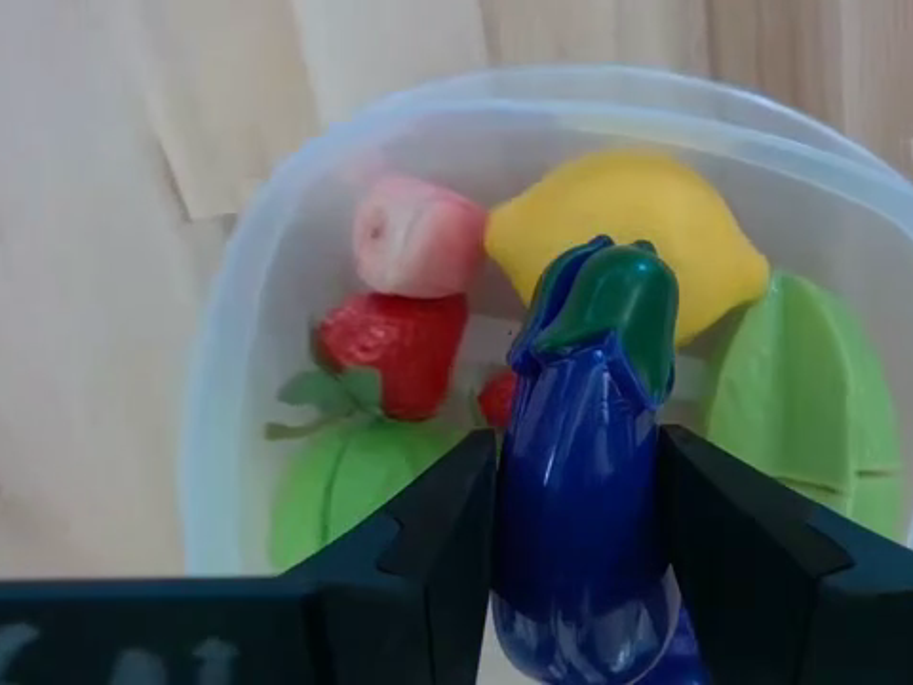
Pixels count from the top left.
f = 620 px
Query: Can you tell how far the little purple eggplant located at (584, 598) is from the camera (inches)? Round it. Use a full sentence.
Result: The range from the camera to the little purple eggplant located at (584, 598) is 4 inches.
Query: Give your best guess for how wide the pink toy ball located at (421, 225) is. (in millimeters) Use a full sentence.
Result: A grasp on the pink toy ball located at (421, 225) requires a jaw opening of about 27 millimeters.
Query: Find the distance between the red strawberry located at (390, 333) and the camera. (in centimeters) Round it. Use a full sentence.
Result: The range from the camera to the red strawberry located at (390, 333) is 13 centimeters.
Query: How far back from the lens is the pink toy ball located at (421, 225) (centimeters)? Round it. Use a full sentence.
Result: The depth of the pink toy ball located at (421, 225) is 13 centimeters.
